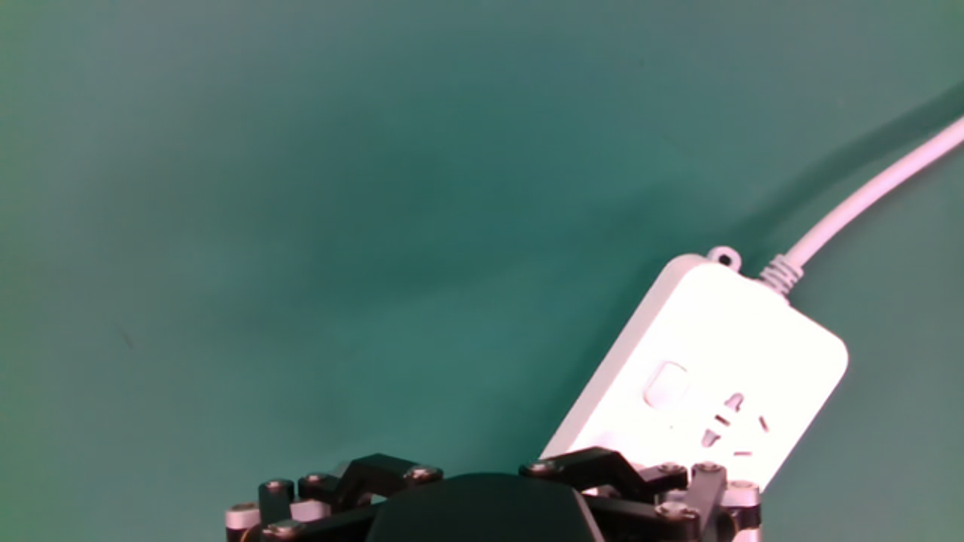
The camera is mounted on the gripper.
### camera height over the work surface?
26.1 cm

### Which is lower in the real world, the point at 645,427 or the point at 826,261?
The point at 826,261

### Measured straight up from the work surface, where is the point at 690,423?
2.8 cm

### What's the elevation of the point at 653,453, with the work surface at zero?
2.7 cm

